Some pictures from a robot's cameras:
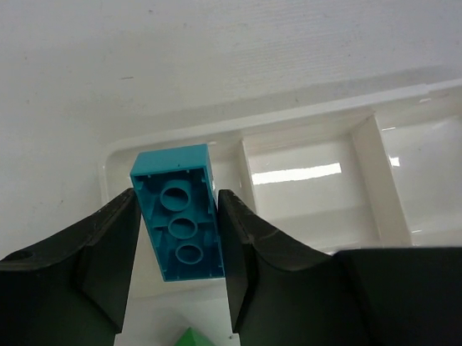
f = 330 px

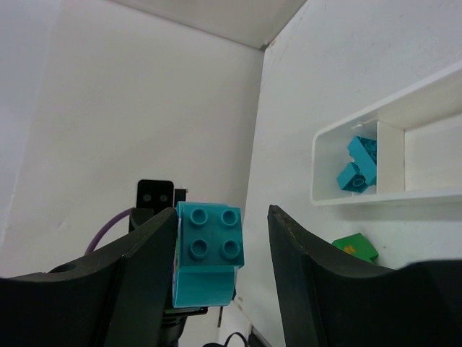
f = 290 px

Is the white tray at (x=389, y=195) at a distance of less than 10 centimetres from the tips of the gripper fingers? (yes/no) no
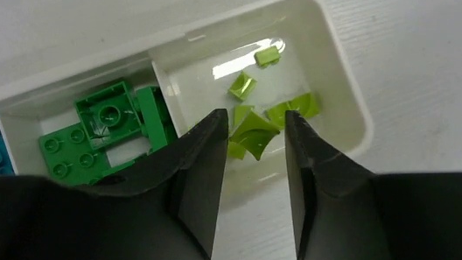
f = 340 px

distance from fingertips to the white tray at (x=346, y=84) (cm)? approx. 6.5 centimetres
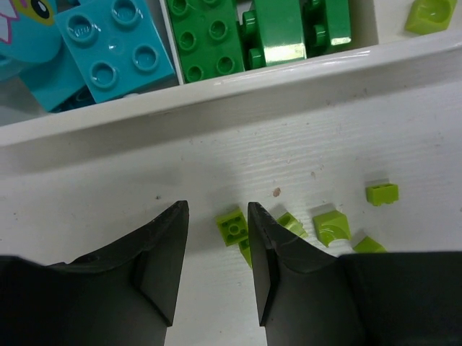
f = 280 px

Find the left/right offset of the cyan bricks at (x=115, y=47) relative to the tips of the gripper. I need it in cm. 3.5 centimetres to the left
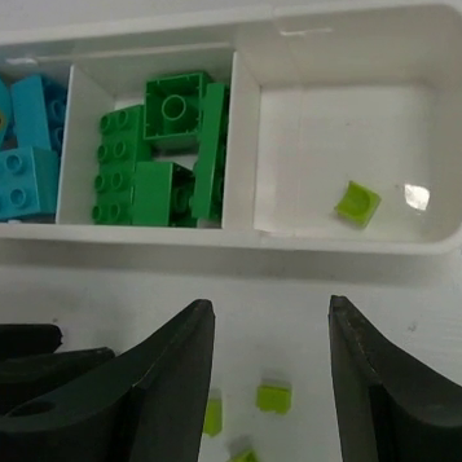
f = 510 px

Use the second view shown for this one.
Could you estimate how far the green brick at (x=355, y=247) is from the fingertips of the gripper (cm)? approx. 22.9 centimetres
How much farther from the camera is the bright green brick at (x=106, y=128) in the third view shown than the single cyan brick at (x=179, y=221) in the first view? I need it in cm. 5.8 centimetres
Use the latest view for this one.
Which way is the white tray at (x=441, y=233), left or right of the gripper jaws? right
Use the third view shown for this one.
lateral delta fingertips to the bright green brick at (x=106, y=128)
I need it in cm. 9.5 centimetres to the left
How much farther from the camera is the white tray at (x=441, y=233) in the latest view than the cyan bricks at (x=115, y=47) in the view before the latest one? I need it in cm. 9.5 centimetres
